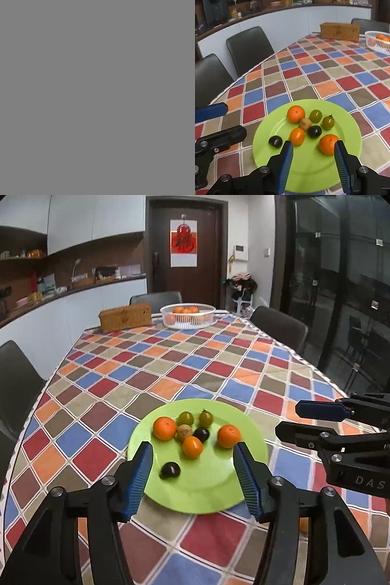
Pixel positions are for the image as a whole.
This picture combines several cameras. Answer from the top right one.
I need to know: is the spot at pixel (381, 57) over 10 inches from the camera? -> Yes
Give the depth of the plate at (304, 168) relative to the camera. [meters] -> 0.22 meters
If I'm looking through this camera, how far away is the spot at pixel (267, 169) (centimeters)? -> 8 centimeters
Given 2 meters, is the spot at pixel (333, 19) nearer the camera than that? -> Yes
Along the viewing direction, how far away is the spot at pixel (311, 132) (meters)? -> 0.26 meters
